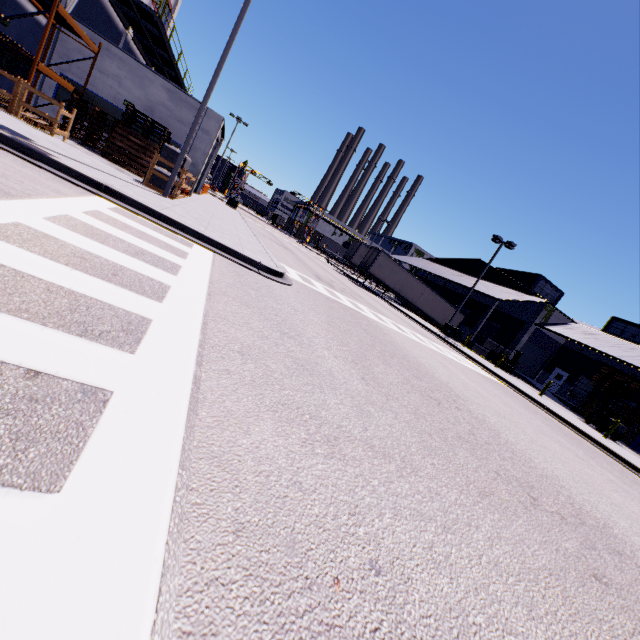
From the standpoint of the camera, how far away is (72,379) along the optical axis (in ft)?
7.05

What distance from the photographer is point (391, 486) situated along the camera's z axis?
2975 mm

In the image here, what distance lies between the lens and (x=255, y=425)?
108 inches

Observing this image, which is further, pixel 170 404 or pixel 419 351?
pixel 419 351

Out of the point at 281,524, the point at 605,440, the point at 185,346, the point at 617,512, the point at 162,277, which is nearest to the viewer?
the point at 281,524

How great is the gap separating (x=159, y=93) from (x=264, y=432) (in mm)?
21536

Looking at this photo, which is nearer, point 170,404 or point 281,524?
point 281,524

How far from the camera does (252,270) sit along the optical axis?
9.29 metres

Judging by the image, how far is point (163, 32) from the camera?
19078 mm

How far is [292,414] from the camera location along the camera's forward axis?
3.22 metres

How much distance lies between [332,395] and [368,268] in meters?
32.0

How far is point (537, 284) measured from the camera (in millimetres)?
35594

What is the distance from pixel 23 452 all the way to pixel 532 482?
6415 mm

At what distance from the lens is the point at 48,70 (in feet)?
42.7

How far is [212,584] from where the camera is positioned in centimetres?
148

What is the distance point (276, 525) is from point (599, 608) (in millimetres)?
3309

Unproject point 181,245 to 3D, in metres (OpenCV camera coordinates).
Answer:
(-3.26, -1.76, 7.54)

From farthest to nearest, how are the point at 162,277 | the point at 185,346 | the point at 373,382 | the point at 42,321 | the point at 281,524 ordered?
the point at 373,382 > the point at 162,277 > the point at 185,346 > the point at 42,321 > the point at 281,524

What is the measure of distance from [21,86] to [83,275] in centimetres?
1243

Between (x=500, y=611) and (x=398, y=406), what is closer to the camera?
(x=500, y=611)

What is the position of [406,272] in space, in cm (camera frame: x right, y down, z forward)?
(986, -541, 3647)

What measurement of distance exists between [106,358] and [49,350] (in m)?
0.35

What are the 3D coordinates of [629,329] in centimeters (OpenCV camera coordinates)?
(3270, 100, 3381)
